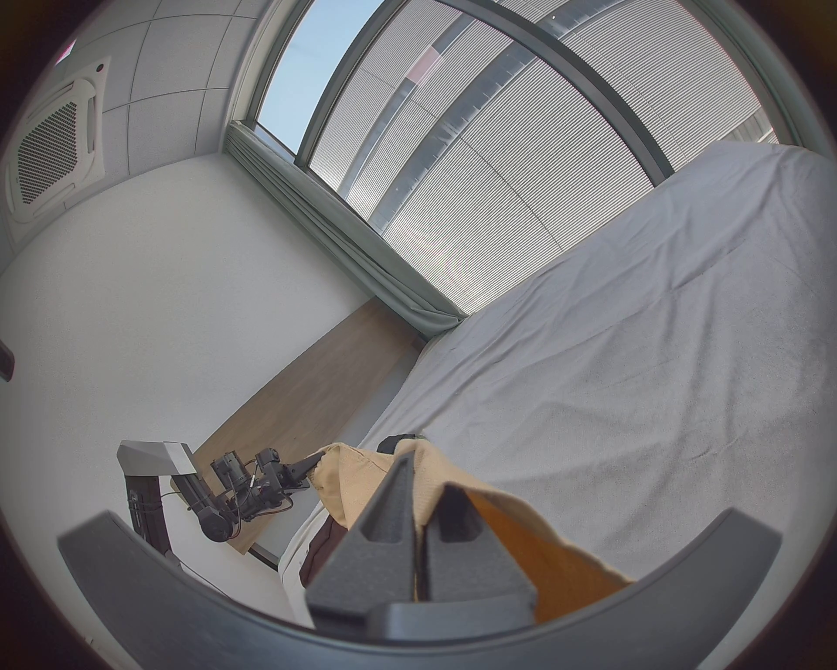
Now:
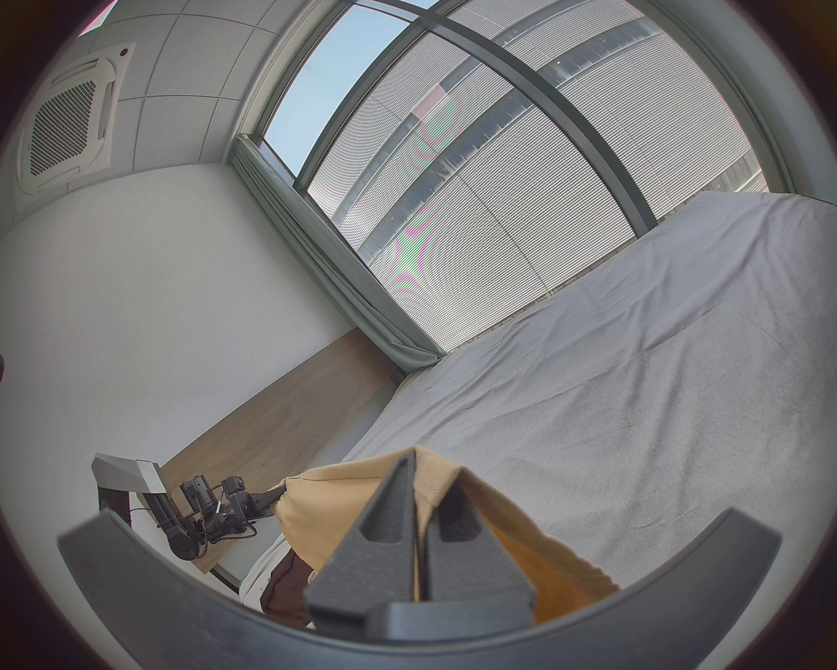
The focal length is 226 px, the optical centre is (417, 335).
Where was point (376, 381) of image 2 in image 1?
[399, 348]
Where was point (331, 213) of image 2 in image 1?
[336, 188]
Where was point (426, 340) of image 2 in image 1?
[446, 304]
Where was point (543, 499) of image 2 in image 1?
[587, 440]
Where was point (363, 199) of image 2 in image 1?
[366, 171]
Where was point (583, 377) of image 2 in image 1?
[614, 319]
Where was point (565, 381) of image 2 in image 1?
[596, 324]
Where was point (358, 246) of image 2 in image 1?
[367, 219]
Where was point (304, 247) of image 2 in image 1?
[313, 222]
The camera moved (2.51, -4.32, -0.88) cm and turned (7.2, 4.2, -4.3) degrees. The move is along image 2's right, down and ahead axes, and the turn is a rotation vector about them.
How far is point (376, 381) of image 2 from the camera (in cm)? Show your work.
In image 1: (399, 348)
Lens distortion: small
Without the rotation = (399, 348) rotated by (-7.2, -4.2, 4.3) degrees = (380, 375)
Parallax in y = 375 − 381 = -6 px, too small to triangulate
Estimated depth ≈ 136.2 cm
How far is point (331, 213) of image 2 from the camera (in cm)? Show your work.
In image 1: (336, 188)
Lens distortion: too large to triangulate
Estimated depth ≈ 138.2 cm
